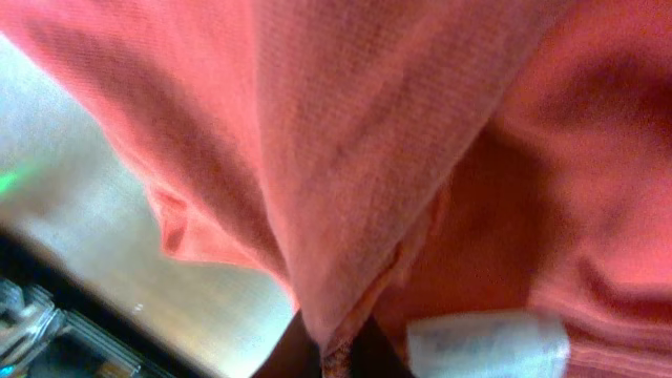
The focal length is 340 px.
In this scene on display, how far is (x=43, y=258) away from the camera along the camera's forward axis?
321 millimetres

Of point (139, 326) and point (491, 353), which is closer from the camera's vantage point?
point (491, 353)

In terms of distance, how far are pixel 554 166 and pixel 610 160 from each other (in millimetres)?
14

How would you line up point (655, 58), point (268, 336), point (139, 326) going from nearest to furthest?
point (655, 58), point (268, 336), point (139, 326)

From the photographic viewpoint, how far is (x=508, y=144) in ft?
0.371

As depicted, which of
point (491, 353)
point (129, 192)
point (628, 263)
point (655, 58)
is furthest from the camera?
point (129, 192)

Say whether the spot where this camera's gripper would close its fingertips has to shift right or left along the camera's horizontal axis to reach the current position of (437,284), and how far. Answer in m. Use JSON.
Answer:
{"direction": "right", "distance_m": 0.043}

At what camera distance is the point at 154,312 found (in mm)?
299

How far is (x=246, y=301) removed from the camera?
0.230 metres

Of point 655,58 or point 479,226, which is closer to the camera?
point 655,58

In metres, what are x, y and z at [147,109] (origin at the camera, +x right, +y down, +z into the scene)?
(-0.077, -0.033, 0.141)

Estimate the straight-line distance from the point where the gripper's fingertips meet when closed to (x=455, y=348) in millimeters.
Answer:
72

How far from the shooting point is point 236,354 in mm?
289

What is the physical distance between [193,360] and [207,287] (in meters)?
0.149

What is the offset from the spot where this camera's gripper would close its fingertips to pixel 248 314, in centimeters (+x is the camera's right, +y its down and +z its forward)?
(-6.0, 5.5, 14.5)

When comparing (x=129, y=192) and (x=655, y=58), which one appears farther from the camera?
(x=129, y=192)

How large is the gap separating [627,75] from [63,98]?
0.236m

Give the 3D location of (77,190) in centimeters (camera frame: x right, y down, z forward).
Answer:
(-17.1, 0.2, 22.6)

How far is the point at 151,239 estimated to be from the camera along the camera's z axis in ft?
0.745

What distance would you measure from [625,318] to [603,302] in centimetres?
1.1

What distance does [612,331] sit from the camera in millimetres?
136

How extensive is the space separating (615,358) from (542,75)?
12.9 cm

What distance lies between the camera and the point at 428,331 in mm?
141

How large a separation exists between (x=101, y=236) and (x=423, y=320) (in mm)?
238

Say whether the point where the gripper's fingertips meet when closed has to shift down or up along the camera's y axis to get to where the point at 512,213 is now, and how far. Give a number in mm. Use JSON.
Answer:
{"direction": "up", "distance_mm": 25}

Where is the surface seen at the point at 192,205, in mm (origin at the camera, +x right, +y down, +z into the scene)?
(-64, 8, 155)

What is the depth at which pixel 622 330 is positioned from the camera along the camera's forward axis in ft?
0.439
